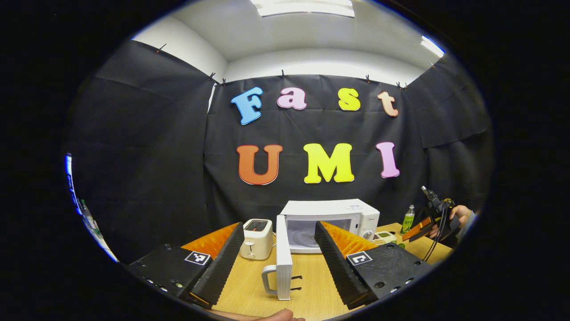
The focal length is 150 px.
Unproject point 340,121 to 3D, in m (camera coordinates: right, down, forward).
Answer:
(0.417, -0.342, 0.934)

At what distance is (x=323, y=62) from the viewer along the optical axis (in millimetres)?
1096

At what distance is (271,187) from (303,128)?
505 mm

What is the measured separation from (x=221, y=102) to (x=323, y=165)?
0.993 meters

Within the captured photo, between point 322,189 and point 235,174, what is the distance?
596 mm

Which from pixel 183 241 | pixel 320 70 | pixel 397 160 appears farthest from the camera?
pixel 320 70

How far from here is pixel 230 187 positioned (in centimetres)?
90.9

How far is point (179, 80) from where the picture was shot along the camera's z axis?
64.4 cm

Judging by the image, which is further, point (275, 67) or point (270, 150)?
point (275, 67)

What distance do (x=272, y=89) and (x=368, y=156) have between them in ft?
3.118

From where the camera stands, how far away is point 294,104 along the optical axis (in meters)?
0.998

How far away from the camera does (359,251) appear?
0.238ft

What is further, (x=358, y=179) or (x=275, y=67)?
(x=275, y=67)

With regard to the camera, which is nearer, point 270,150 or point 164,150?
point 164,150

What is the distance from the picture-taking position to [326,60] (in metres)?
1.099

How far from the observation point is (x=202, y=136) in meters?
0.892

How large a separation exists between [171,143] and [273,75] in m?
1.093

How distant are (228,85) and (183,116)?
0.590 metres

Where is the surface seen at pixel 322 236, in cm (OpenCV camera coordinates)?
(3.9, 8.2, 11.9)

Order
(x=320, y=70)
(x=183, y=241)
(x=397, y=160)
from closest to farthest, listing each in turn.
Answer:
(x=183, y=241) → (x=397, y=160) → (x=320, y=70)

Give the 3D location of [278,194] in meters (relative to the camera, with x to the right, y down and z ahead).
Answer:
(-0.025, 0.237, 0.907)

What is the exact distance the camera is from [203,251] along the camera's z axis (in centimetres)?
7.2

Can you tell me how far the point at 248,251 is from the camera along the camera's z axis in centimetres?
45.0
